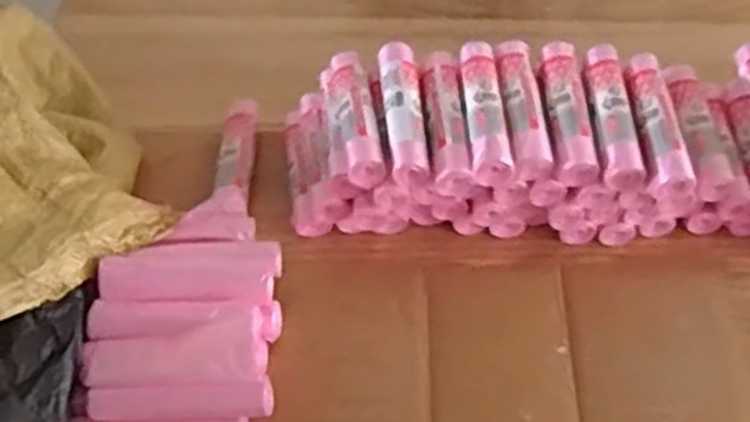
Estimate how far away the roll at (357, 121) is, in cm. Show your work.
Edge pixels: (340, 53), (366, 191)
Actual size ≈ 10.6 cm
Size in the image = √((366 − 340)² + (191 − 53)²) = 140 px
Focal length ≈ 870 px
Depth = focal length × actual size / size in the image = 870 × 10.6 / 140 = 65.9 cm
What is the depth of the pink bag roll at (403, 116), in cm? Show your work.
Edge pixels: (394, 42), (411, 188)
Actual size ≈ 11.1 cm
Size in the image = √((411 − 394)² + (188 − 42)²) = 147 px
Depth = focal length × actual size / size in the image = 870 × 11.1 / 147 = 65.7 cm
